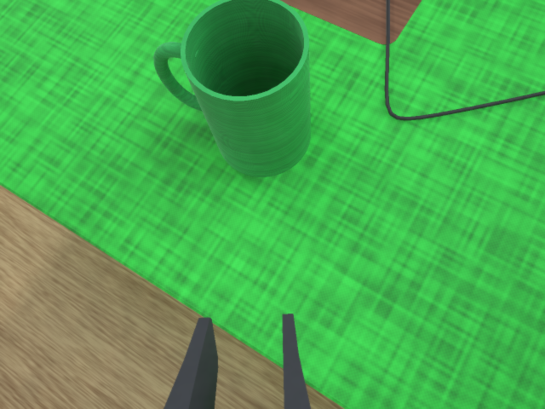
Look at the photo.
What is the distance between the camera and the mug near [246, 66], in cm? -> 35.2
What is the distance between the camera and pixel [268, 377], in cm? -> 88.7
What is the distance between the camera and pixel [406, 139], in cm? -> 36.7
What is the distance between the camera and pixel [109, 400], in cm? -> 89.9
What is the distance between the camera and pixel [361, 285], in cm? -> 33.1
